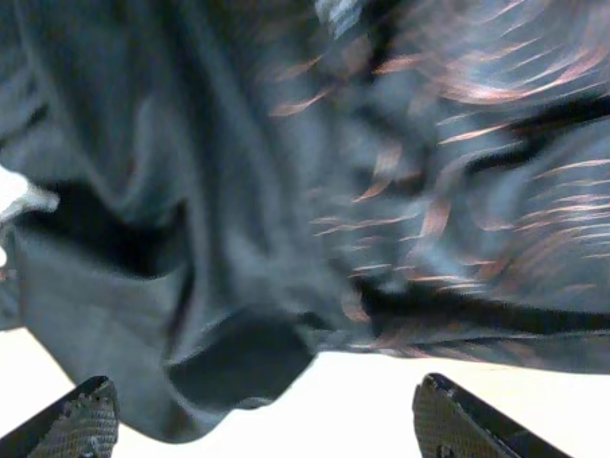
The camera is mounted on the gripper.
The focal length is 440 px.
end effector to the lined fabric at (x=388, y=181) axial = 8.4 cm.
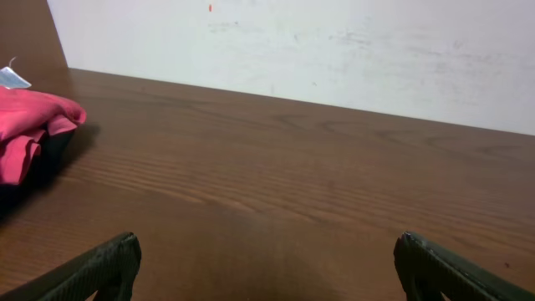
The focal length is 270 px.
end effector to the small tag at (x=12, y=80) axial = 27.9 cm.
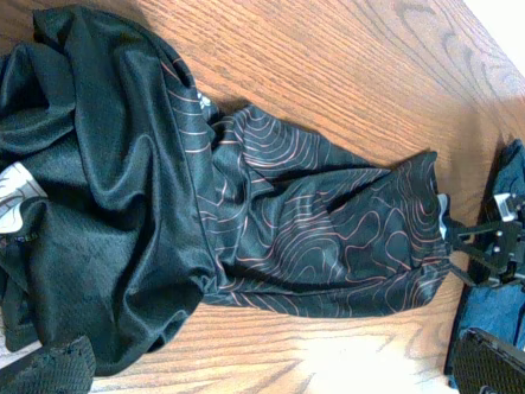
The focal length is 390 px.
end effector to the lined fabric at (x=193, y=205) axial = 16.1 cm.
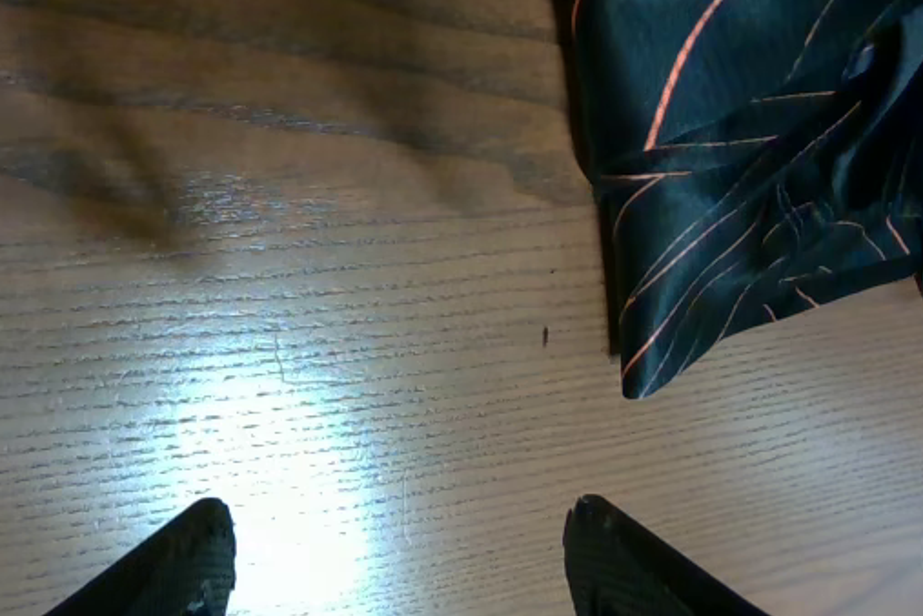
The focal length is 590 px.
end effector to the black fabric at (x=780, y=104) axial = 9.2 cm.
